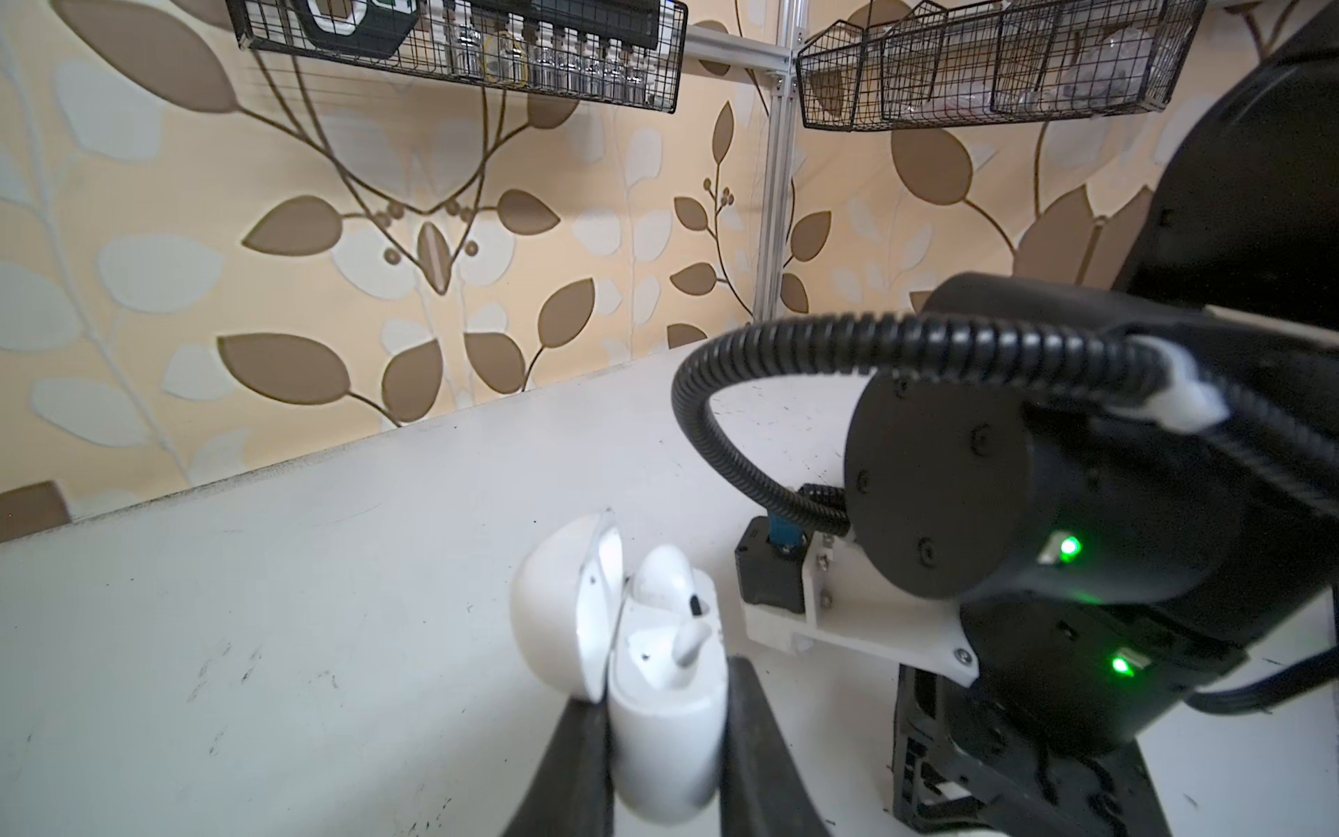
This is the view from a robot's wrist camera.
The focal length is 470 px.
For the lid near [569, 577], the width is 0.019 m.
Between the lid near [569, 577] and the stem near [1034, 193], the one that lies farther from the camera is the stem.
